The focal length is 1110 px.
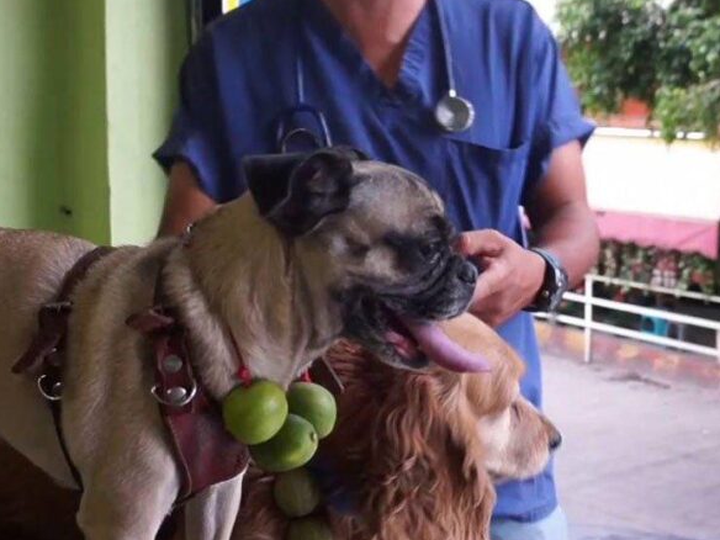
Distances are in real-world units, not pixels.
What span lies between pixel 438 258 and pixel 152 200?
1.54 meters

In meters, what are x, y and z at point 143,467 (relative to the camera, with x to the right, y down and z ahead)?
(-0.14, 0.13, 0.71)

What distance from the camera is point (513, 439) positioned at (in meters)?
1.05

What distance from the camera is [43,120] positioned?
7.09 feet

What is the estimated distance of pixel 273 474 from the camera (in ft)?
3.08

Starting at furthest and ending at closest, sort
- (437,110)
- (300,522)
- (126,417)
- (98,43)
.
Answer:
(98,43) > (437,110) > (300,522) > (126,417)

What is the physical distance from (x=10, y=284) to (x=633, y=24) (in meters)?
1.15

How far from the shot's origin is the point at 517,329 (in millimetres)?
1182

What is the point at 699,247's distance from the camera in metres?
1.90

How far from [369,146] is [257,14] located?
201mm

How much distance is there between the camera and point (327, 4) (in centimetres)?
118

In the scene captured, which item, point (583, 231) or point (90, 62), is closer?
point (583, 231)

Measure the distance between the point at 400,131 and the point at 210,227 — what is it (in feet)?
1.45

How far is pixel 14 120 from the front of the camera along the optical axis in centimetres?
211

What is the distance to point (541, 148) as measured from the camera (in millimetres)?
1187

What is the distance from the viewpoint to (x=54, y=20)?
2.13m

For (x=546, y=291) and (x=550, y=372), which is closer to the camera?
(x=546, y=291)

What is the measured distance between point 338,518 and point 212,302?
12.0 inches

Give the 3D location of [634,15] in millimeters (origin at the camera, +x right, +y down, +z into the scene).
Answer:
(413, -383, 1672)

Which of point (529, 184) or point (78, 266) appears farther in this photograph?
point (529, 184)

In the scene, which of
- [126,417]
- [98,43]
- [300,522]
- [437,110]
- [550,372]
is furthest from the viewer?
[98,43]

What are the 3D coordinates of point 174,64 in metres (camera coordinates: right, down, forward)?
(-0.36, -0.40, 2.16)

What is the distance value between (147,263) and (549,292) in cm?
40
